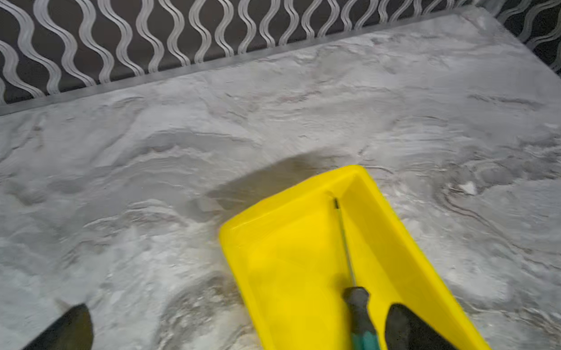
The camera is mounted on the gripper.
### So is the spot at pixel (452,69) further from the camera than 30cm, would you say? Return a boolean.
true

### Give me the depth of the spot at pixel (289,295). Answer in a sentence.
Looking through the camera, the spot at pixel (289,295) is about 35.0cm away.

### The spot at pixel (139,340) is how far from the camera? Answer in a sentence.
From where the picture was taken, the spot at pixel (139,340) is about 30.9cm away.

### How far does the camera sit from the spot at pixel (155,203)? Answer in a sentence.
The z-distance from the camera to the spot at pixel (155,203) is 37.7cm.

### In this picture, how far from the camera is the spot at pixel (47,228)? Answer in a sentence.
From the lens, the spot at pixel (47,228) is about 34.1cm away.

